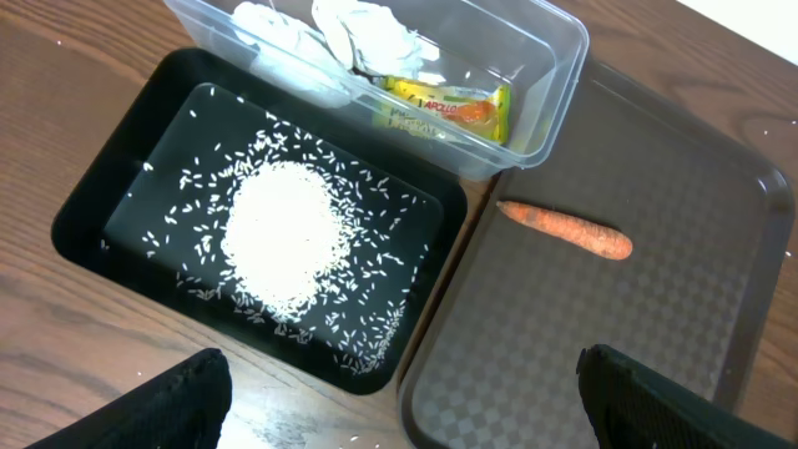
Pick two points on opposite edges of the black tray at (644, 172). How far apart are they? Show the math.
Actual size ≈ 30.2 cm
Opposite edges: (474, 238), (747, 369)
Size in pixels = √((747 − 474)² + (369 − 238)²) = 303 px
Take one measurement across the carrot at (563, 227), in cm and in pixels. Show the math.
Actual size ≈ 13.5 cm
Opposite edges: (498, 206), (631, 250)
Size in pixels = √((631 − 498)² + (250 − 206)²) = 140 px
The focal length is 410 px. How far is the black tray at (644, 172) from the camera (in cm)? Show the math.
Distance = focal length × actual size ÷ size in pixels = 410 × 30.2 ÷ 303 = 40.9 cm
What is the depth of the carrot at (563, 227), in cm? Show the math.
Distance = focal length × actual size ÷ size in pixels = 410 × 13.5 ÷ 140 = 39.5 cm
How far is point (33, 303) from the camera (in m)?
0.31
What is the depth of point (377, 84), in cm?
36.1
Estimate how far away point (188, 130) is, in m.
0.35
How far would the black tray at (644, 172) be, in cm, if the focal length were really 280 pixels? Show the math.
Distance = focal length × actual size ÷ size in pixels = 280 × 30.2 ÷ 303 = 27.9 cm
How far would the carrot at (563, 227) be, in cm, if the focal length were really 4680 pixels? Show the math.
Distance = focal length × actual size ÷ size in pixels = 4680 × 13.5 ÷ 140 = 451.3 cm
